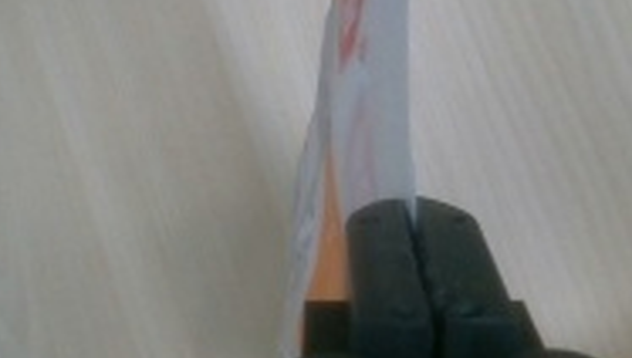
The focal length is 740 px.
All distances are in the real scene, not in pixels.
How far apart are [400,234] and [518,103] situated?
26.1 centimetres

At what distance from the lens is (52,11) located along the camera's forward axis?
34.9 cm

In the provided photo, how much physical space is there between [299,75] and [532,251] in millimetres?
138

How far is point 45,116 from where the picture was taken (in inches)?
13.50

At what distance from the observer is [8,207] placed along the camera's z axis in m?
0.337

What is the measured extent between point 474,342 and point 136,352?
276 millimetres

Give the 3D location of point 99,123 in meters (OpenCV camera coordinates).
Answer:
(-0.100, -0.025, 0.343)

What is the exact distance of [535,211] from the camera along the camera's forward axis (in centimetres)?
34.4

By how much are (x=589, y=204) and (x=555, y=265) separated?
0.034 meters

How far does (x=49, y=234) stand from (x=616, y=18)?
28.9 cm

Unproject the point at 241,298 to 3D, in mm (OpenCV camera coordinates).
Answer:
(-34, 55, 335)

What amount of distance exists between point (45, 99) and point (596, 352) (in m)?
0.282

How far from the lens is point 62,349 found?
33.0cm

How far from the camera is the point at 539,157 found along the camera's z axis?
1.141 ft

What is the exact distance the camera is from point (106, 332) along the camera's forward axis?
33.2cm

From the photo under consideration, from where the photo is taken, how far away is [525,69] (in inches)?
13.89

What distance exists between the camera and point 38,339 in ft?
1.084

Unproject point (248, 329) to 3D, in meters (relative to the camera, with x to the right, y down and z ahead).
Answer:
(-0.031, 0.069, 0.334)
